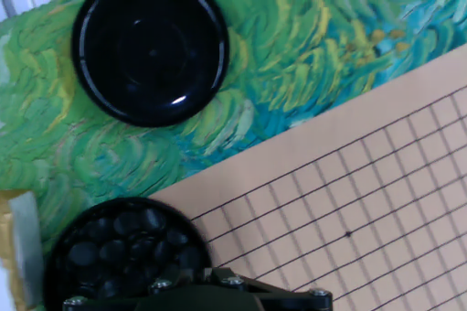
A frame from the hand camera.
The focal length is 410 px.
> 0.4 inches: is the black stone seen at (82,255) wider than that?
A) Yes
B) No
A
